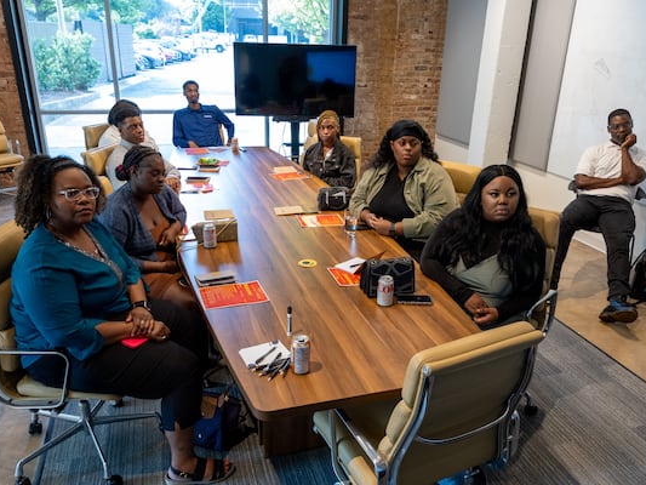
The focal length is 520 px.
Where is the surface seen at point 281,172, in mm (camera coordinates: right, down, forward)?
(-334, -564, 4218)

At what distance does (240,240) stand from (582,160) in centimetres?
286

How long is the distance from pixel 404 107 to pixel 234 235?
4.90 m

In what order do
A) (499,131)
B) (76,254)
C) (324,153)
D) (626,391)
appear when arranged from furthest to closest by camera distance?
(499,131)
(324,153)
(626,391)
(76,254)

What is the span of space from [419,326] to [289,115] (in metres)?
4.78

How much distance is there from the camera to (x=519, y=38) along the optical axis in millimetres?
5171

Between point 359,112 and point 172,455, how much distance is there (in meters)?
5.72

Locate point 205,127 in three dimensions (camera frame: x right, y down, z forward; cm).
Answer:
(-128, -125, 566)

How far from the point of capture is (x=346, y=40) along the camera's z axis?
6708 millimetres

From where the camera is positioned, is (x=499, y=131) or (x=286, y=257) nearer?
(x=286, y=257)

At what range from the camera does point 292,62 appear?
20.1 feet

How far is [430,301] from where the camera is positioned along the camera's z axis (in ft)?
6.94

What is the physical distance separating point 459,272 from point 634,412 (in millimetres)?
1216

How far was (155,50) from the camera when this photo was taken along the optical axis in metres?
6.52

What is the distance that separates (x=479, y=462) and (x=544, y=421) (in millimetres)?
1056

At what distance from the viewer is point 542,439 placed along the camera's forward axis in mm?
2441

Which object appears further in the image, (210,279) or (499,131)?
(499,131)

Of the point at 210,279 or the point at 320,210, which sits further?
the point at 320,210

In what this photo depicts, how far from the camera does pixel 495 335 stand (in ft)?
4.60

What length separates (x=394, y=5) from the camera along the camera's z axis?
6601 millimetres

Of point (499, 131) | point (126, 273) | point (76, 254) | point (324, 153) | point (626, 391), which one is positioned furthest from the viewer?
point (499, 131)

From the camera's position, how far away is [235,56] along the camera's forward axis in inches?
236

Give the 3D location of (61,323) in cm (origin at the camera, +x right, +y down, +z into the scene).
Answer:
(-90, 28, 179)
